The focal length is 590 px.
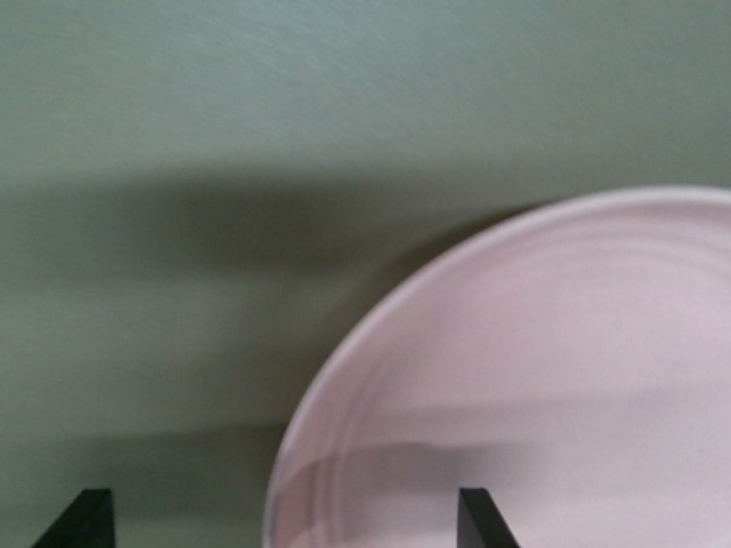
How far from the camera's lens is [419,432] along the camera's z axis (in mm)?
176

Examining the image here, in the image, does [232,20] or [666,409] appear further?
[666,409]

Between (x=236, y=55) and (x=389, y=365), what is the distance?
92 mm

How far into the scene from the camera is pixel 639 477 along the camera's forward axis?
18.6cm

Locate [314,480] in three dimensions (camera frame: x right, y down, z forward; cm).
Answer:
(-1.5, 6.1, 17.3)

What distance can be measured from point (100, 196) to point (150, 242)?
0.02m

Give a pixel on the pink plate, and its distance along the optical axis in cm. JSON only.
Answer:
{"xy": [560, 424], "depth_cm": 17.9}

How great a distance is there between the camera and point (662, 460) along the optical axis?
0.607 ft

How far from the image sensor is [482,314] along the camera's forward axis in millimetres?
166

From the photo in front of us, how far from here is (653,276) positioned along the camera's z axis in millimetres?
168

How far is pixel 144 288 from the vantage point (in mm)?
158

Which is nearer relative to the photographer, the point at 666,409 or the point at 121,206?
the point at 121,206

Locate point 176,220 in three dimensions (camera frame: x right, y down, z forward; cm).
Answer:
(-5.1, -1.4, 15.5)

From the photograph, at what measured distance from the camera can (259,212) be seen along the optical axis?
0.514 feet

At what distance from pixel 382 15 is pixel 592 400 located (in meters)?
0.12

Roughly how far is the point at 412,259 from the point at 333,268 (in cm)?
2.2

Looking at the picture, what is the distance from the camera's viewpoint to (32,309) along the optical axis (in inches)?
6.17

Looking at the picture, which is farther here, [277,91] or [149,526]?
[149,526]
